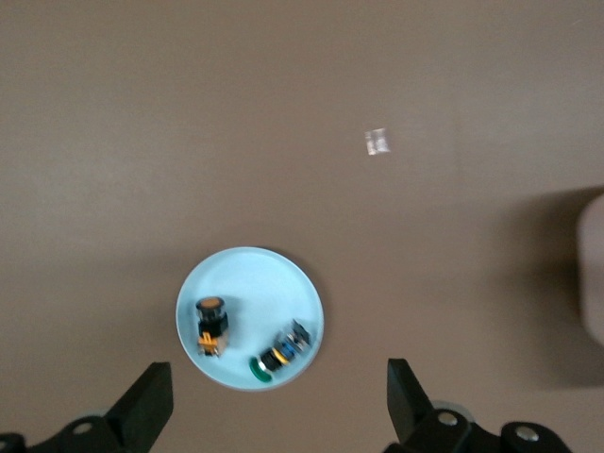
gripper advance to level with the plate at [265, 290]: 30.0 centimeters
lateral gap from the fingertips to the plate: left: 4.0 centimeters
